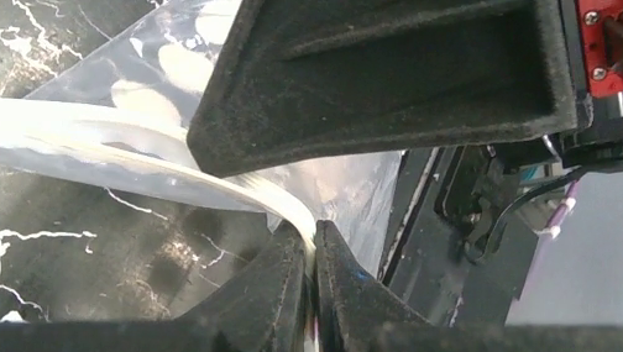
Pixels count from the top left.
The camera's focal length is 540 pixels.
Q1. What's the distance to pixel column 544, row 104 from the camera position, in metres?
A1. 0.092 metres.

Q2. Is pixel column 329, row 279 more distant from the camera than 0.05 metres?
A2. Yes.

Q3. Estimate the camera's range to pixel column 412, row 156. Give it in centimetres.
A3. 40.8 centimetres.

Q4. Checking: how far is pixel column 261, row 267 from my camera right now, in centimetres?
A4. 10.5 centimetres.

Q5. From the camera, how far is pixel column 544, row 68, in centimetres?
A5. 8.8 centimetres.

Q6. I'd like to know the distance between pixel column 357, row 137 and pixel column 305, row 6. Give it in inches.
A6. 1.1 inches.

